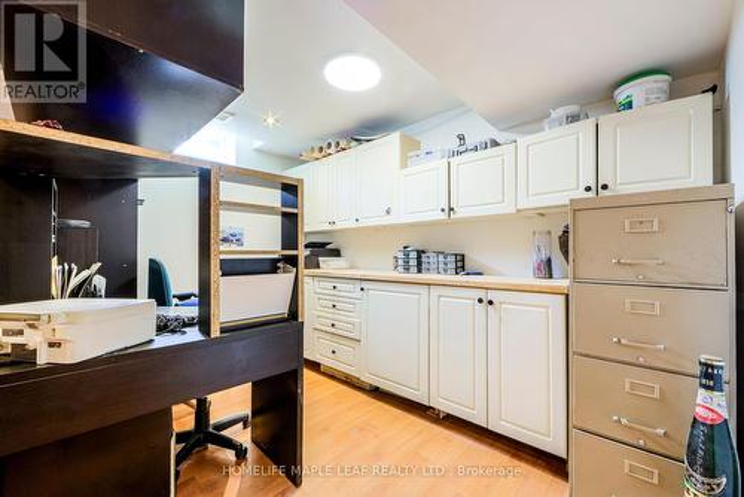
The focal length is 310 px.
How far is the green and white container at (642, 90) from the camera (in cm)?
164.5
